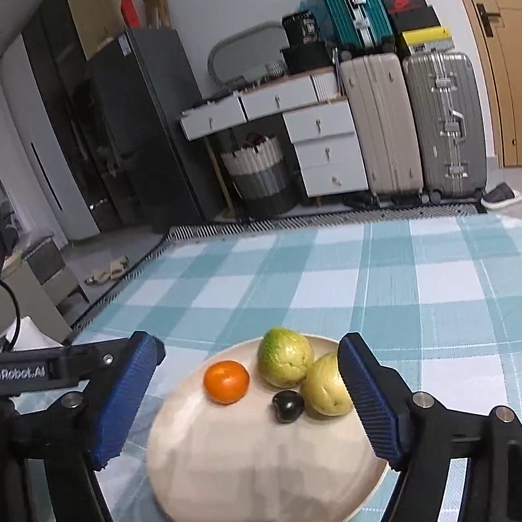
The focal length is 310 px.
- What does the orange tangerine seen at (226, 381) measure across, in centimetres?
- about 4.3 cm
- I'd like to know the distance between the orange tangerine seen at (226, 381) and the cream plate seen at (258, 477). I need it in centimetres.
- about 9.1 cm
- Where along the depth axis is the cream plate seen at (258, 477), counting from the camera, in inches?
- about 7.7 in
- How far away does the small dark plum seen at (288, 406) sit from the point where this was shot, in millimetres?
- about 228 mm
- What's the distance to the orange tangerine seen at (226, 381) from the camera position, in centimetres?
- about 25.9 cm
